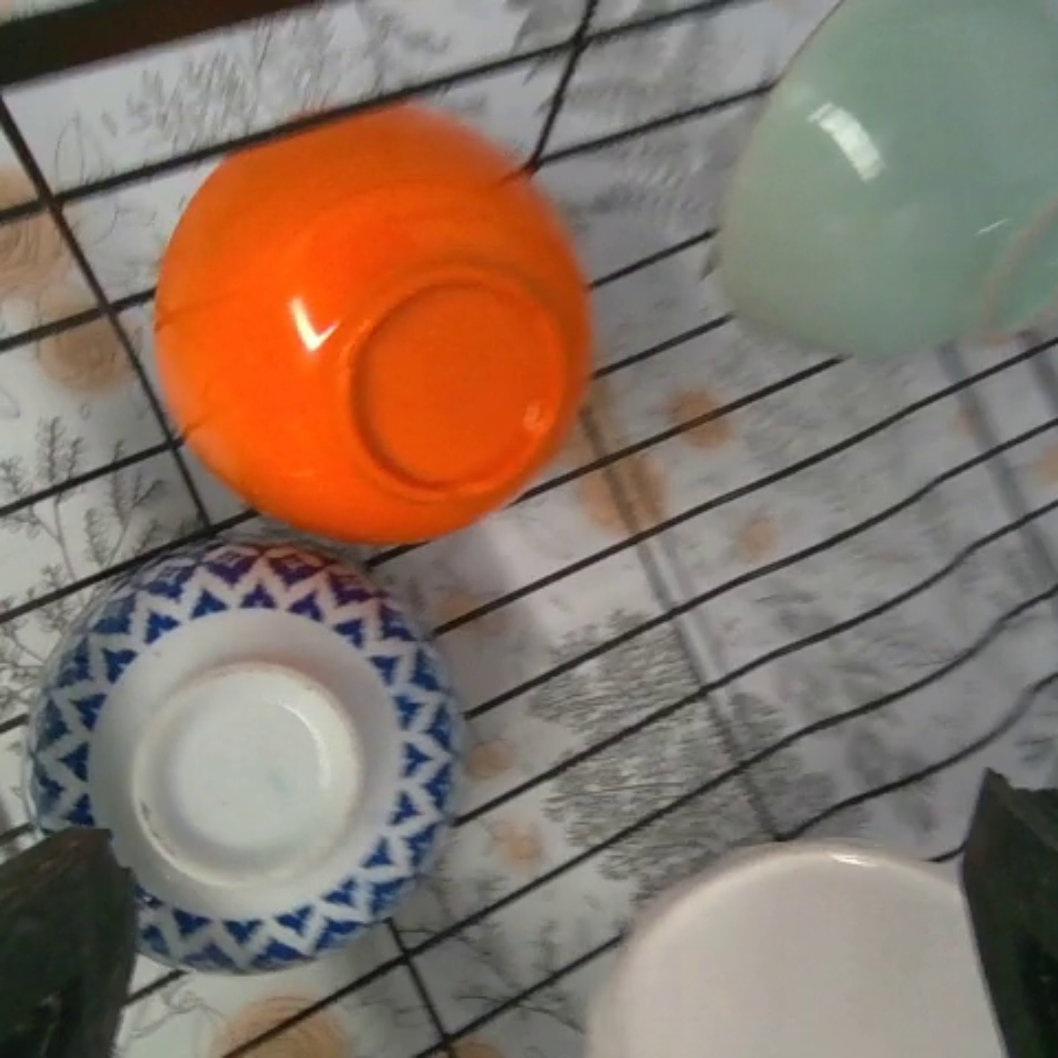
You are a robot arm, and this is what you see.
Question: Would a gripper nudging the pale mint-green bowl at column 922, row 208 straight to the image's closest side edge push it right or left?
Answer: right

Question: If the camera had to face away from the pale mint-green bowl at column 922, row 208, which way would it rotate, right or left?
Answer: left

